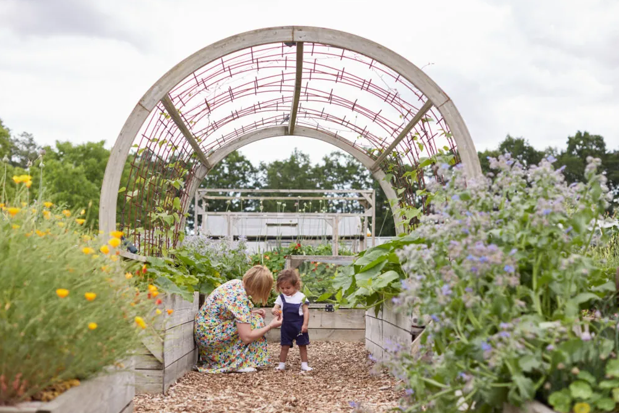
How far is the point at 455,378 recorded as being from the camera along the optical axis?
5.43ft

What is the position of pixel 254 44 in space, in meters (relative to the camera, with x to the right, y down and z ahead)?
(-0.40, -1.17, 3.78)

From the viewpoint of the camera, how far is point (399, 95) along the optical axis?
5.03 m

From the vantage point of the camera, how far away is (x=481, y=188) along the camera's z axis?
1.81 metres

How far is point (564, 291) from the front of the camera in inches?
65.0

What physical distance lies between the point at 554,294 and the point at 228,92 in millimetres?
4379

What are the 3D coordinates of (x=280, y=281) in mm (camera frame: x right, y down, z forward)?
(-233, 611, 4236)

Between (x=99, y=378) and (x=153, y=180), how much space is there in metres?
3.37

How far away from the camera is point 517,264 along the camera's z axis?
64.6 inches

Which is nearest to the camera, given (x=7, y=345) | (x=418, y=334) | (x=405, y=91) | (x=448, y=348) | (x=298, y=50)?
(x=7, y=345)

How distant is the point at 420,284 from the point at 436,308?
0.30ft

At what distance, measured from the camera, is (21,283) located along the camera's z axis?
1563 mm

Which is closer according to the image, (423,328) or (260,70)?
(423,328)

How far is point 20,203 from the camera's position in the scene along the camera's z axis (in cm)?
212

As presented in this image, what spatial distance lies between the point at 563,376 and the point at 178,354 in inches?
103

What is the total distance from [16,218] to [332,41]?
255 centimetres

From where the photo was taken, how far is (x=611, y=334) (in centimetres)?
173

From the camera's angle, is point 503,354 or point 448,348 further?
point 448,348

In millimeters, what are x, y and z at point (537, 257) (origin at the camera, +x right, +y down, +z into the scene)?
(759, 171, 1745)

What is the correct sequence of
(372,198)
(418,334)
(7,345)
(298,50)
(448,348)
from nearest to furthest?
(7,345) → (448,348) → (418,334) → (298,50) → (372,198)

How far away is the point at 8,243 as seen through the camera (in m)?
1.73

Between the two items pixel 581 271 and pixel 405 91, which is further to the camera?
pixel 405 91

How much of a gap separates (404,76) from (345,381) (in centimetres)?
222
